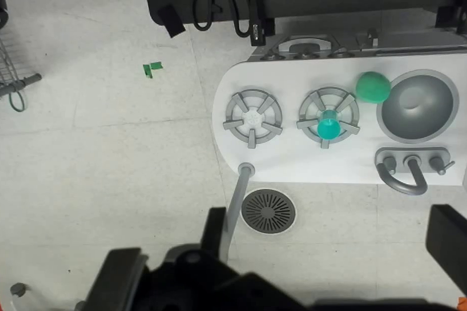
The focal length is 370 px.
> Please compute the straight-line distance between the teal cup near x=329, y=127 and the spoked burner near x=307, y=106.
roughly 0.070 m
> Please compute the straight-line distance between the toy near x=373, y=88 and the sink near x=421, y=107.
roughly 0.132 m
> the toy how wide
It measures about 0.072 m.
